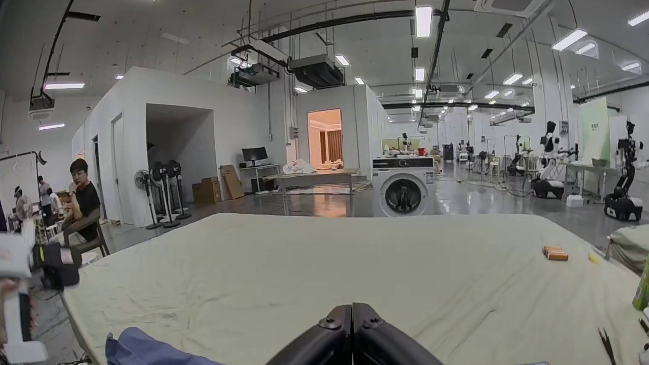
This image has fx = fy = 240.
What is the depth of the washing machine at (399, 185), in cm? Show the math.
Actual size ≈ 58.8 cm
Endpoints: (373, 186), (433, 185)
Apparent size = √((433 - 373)² + (186 - 185)²) = 60 px
Distance from the camera = focal length · actual size / apparent size = 240 · 58.8 / 60 = 235.2 cm
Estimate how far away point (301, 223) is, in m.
1.184
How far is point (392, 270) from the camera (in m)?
0.661
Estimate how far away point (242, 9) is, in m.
4.638
